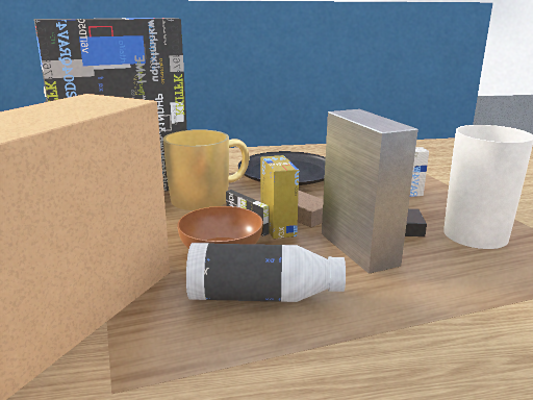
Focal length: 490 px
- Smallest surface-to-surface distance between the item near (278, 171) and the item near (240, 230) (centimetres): 1.7
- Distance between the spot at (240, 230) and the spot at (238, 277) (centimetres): 14.3
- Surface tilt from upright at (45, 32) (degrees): 0
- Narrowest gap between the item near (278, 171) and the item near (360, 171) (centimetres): 2.9
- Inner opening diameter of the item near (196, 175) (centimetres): 7.6
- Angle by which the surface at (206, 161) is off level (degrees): 89
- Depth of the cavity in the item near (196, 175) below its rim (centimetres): 8.3
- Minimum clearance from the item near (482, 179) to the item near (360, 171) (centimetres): 8.7
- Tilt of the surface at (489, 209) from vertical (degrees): 2
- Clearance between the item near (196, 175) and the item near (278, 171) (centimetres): 6.4
